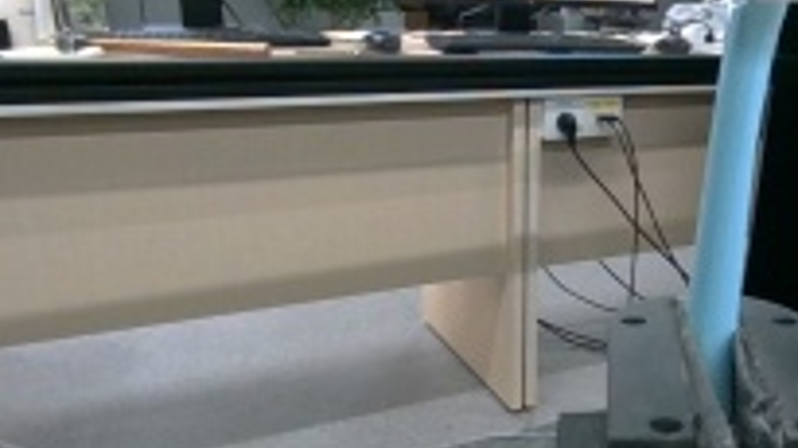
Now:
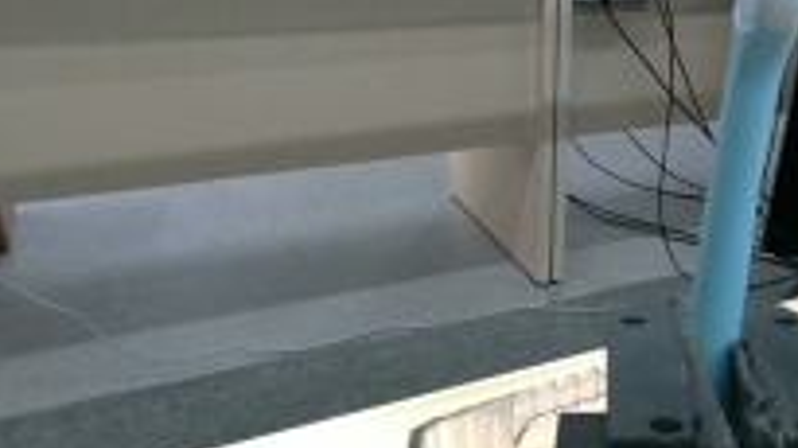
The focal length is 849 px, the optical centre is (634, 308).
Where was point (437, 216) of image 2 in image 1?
[411, 345]
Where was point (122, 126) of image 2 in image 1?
[100, 272]
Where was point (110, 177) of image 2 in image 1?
[86, 321]
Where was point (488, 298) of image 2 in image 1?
[461, 426]
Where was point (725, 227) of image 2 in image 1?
moved
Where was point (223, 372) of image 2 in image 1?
out of view
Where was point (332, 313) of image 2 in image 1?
[304, 447]
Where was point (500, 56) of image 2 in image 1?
[471, 194]
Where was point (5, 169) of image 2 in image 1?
out of view
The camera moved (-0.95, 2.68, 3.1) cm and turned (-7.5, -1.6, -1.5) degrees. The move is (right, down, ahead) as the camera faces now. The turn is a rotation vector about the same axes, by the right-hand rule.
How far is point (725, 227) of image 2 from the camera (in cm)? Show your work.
In image 1: it moved, so can't triangulate
Depth by eye ~ 9.4 cm
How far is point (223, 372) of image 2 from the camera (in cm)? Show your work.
In image 1: out of view, so can't triangulate
Depth by eye ~ 145.4 cm
